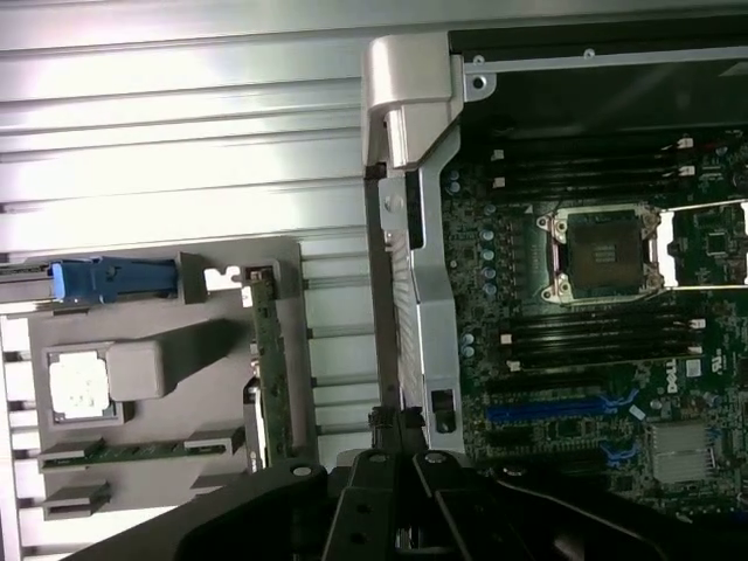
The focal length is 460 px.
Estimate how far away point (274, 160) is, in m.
0.369
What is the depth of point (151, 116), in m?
0.367
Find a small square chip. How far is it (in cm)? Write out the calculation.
Position in the image: (605, 254)
Edges: (568, 255), (642, 252)
Size in pixels = √((642 - 568)² + (255 - 252)²) = 74 px
True size ≈ 5.8 cm
Depth = focal length × true size / size in pixels = 460 × 5.8 / 74 = 36.1 cm
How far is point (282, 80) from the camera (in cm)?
36.7
